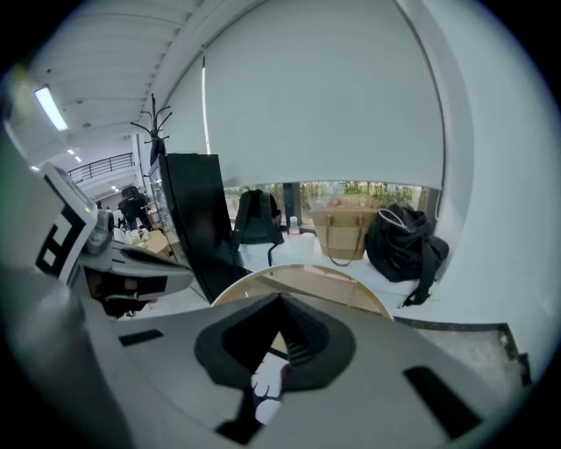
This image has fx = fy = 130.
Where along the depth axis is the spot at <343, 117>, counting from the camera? 51.2cm
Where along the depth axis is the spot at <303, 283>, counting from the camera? 54.8cm
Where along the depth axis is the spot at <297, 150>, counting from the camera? 69.4cm
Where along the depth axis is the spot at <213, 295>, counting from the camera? 82.8cm
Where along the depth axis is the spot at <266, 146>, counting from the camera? 77.7cm
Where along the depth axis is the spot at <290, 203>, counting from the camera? 89.6cm
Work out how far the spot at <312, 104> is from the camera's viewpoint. 55.2cm
